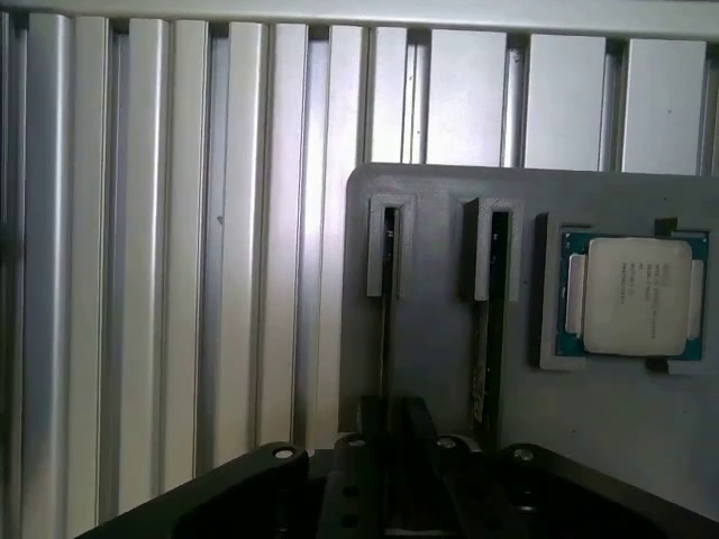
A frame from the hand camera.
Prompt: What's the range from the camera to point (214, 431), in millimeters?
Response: Roughly 186mm

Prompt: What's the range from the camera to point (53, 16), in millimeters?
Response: Roughly 179mm

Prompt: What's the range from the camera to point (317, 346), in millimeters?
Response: Roughly 185mm

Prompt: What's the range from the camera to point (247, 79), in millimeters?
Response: Roughly 180mm

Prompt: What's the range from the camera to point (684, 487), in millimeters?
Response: Roughly 173mm

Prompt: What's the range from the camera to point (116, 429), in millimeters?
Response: Roughly 185mm

